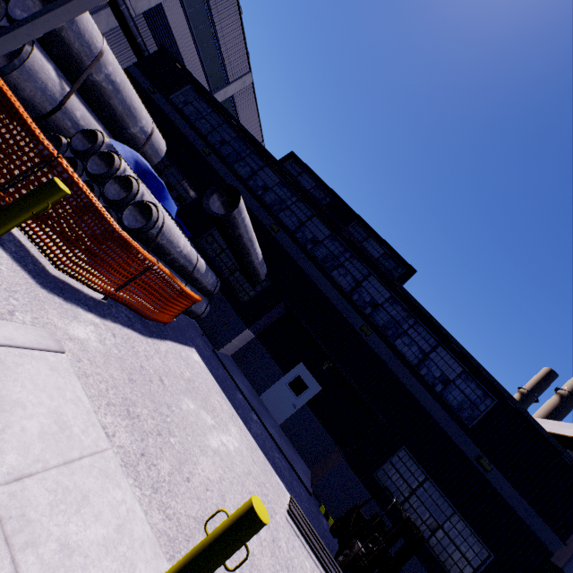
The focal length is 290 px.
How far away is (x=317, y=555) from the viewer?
6.24m

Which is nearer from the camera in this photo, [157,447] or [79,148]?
[157,447]

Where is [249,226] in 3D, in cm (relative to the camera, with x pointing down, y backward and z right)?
(-190, -898, -117)

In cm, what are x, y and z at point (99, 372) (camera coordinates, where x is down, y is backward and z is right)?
(121, -400, -261)

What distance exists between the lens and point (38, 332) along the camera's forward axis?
10.5ft

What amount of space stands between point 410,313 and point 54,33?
48.6 ft

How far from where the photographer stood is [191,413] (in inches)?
226

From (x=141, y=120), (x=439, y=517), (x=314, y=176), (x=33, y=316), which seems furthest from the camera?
(x=314, y=176)

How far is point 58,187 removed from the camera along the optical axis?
3.23m

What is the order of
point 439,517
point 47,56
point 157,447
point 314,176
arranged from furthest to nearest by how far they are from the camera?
point 314,176
point 439,517
point 47,56
point 157,447

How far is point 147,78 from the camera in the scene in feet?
56.8

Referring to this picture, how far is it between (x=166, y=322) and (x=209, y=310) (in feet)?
15.5

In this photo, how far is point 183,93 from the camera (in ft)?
55.5

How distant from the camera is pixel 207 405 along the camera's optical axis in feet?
22.5

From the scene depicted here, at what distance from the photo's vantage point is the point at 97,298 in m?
5.49

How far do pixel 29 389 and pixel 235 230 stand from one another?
21.2 feet

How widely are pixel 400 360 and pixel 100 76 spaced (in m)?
14.5

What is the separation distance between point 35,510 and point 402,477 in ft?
37.0

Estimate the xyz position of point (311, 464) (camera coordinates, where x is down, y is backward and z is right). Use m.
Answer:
(7.49, -12.07, 1.04)

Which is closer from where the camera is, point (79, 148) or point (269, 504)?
point (269, 504)

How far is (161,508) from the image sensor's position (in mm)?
3320

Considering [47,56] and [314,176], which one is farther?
[314,176]

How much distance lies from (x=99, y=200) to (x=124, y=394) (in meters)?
5.85
